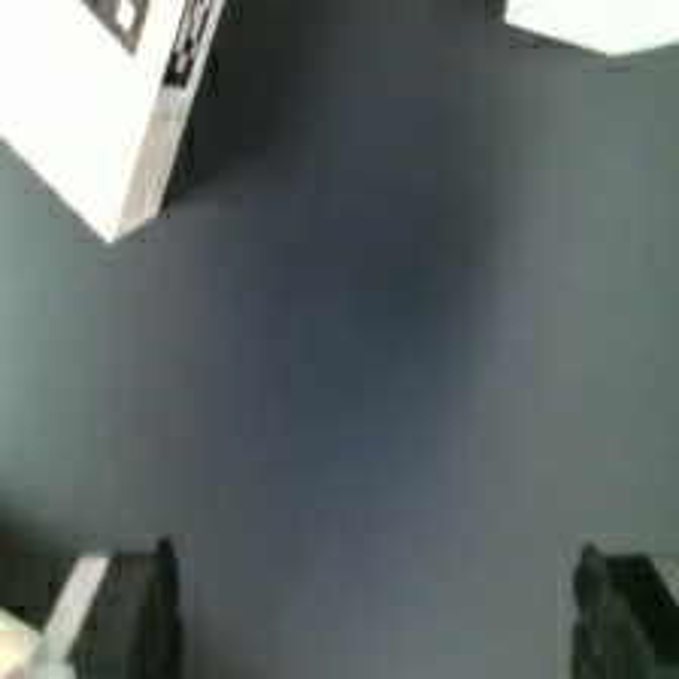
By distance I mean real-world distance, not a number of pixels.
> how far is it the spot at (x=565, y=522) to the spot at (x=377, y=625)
0.062 m
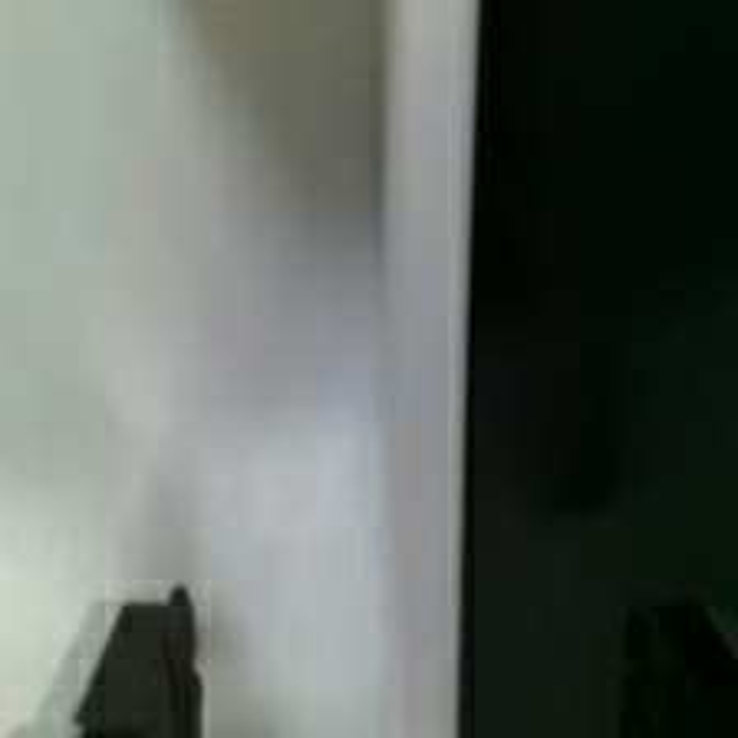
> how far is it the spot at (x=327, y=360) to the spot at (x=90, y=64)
0.042 m
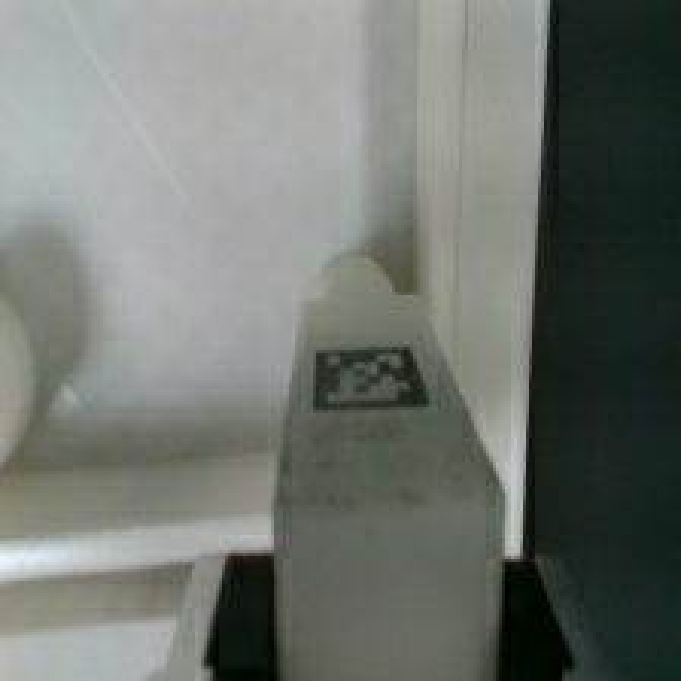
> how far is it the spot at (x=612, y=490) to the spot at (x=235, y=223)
0.140 m
